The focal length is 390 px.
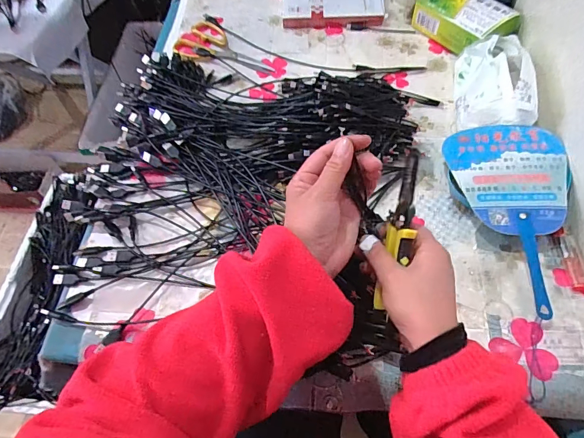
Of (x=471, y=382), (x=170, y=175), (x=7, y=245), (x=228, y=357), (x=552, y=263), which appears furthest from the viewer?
(x=7, y=245)

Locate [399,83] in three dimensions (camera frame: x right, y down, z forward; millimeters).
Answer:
(173, -219, 634)

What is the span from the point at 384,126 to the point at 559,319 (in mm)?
308

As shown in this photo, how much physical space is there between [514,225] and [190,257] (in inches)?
15.45

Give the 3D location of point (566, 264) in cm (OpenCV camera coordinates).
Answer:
(32.4, 5.4, 46.5)

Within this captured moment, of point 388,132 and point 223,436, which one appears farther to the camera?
point 388,132

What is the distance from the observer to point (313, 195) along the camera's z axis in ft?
1.118

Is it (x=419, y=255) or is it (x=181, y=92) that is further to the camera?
(x=181, y=92)

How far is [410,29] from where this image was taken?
690mm

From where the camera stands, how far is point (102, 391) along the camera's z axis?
317 millimetres

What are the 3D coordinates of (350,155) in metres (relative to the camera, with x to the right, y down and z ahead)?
(0.053, -0.057, 0.352)

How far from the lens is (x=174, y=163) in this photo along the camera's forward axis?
1.788ft

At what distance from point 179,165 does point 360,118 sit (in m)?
0.253

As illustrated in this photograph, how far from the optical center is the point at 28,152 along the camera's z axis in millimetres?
1223

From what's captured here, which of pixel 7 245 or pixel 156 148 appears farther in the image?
pixel 7 245

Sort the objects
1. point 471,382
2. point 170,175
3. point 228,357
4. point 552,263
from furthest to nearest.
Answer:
point 170,175 > point 552,263 > point 228,357 > point 471,382

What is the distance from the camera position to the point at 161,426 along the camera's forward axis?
297mm

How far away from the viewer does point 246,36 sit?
27.44 inches

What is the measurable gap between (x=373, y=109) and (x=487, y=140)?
15.7cm

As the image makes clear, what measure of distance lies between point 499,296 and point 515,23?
1.490 feet

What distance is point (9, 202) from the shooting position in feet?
3.895

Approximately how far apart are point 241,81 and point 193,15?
209 mm

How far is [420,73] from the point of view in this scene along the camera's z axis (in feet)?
2.088
